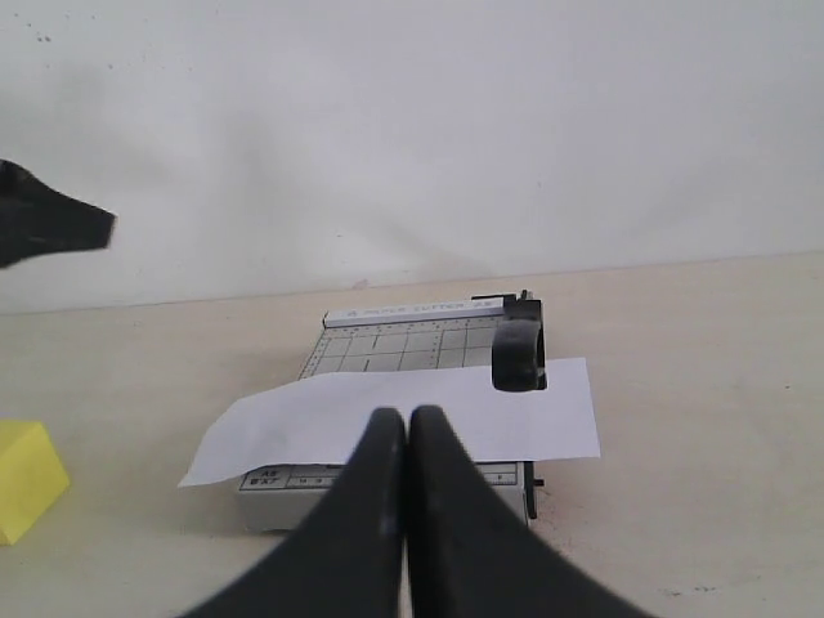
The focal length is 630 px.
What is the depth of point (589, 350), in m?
0.54
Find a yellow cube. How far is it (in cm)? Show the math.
Pixel: (32, 473)
Edge pixels: (34, 421), (34, 522)
Size in pixels = 522 - 421 = 101 px
Real size ≈ 7.1 cm
Distance = focal length × real size / size in pixels = 630 × 7.1 / 101 = 44.3 cm
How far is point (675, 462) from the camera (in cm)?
40.4
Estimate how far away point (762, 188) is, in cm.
60.3
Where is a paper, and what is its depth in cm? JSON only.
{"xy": [307, 421], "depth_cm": 44.2}
